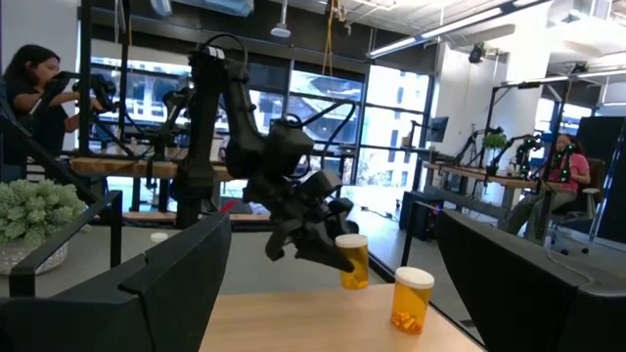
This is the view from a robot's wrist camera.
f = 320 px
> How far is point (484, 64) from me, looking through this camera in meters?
4.31
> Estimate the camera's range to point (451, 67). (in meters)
4.33
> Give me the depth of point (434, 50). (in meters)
4.51
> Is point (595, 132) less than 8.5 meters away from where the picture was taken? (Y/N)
Y
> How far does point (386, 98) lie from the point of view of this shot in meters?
4.52
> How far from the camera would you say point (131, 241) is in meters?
0.61
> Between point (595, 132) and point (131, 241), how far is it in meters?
4.99
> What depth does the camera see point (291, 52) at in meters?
4.20
